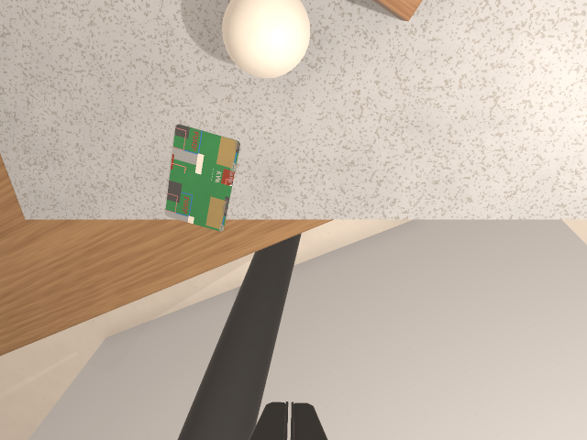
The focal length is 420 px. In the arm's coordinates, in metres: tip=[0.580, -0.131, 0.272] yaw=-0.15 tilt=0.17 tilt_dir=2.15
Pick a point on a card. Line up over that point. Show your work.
Card: pixel (201, 177)
Spot straight below the gripper: (329, 162)
Gap right in the picture ≈ -0.106 m
Gap up in the picture ≈ -0.019 m
Picture right, in the arm's axes = (cos(yaw), sin(yaw)) = (cos(-0.15), sin(-0.15)) = (0.989, -0.149)
Picture up, in the arm's axes = (-sin(yaw), cos(yaw)) = (0.149, 0.989)
Move = gap right · picture right + gap up · picture up = -0.106 · (0.989, -0.149) + (-0.019) · (0.149, 0.989) = (-0.108, -0.003) m
Target = tip + move = (0.580, -0.131) + (-0.108, -0.003) = (0.472, -0.134) m
Length of the move = √((-0.108)² + (-0.003)²) = 0.108 m
Lined up before the move (within 0.02 m)? 0.108 ≥ 0.02, so no
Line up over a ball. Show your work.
Ball: pixel (266, 35)
Spot straight below the gripper: (329, 162)
Gap right in the picture ≈ -0.040 m
Gap up in the picture ≈ 0.095 m
Picture right, in the arm's axes = (cos(yaw), sin(yaw)) = (cos(-0.15), sin(-0.15)) = (0.989, -0.149)
Picture up, in the arm's axes = (-sin(yaw), cos(yaw)) = (0.149, 0.989)
Move = gap right · picture right + gap up · picture up = -0.040 · (0.989, -0.149) + 0.095 · (0.149, 0.989) = (-0.025, 0.100) m
Target = tip + move = (0.580, -0.131) + (-0.025, 0.100) = (0.555, -0.031) m
Length of the move = √((-0.025)² + 0.100²) = 0.103 m
Lined up before the move (within 0.02 m)? 0.103 ≥ 0.02, so no
